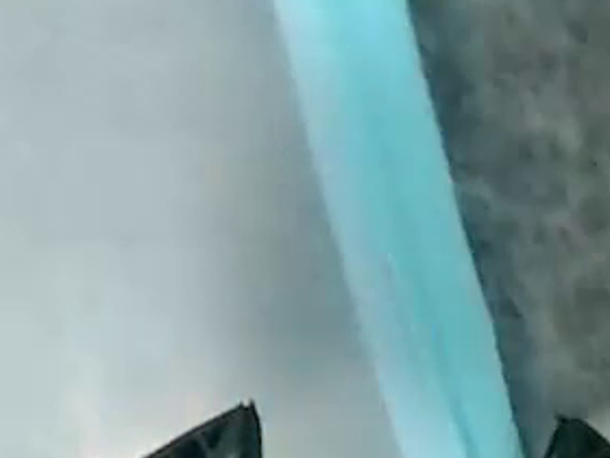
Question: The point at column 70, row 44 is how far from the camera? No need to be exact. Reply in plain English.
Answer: It's about 133 millimetres away.

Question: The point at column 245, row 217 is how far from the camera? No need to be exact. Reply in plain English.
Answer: It's about 133 millimetres away.

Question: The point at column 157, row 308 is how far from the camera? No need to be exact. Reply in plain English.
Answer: It's about 137 millimetres away.

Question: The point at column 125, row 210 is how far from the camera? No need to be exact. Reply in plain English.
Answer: It's about 136 millimetres away.

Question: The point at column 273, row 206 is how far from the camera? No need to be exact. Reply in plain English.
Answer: It's about 132 millimetres away.

